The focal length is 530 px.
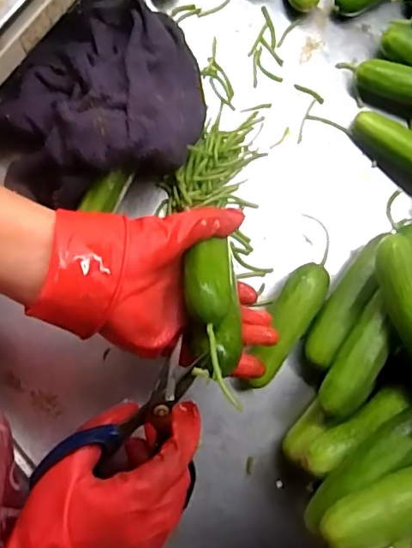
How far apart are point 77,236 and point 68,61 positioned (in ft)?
0.66

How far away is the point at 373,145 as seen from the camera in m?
0.49

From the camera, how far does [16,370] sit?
44.4 centimetres

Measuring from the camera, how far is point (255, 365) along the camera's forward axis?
1.243 ft

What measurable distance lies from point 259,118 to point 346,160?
8.9 cm

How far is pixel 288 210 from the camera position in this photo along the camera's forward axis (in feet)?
1.60

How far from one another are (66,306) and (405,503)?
0.764ft

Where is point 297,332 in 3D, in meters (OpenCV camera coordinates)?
(0.070, 0.043, 0.445)

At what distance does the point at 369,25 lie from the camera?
20.51 inches

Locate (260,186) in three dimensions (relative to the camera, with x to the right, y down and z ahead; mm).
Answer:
(47, -83, 485)

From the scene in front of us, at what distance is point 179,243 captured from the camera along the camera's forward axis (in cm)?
33.7

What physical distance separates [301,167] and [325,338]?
0.16m

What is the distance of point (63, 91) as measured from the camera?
43.4 centimetres

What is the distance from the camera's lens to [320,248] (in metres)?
0.48

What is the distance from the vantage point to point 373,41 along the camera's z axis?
0.52m

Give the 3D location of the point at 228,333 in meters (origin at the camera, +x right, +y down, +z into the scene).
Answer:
(0.012, 0.034, 0.338)
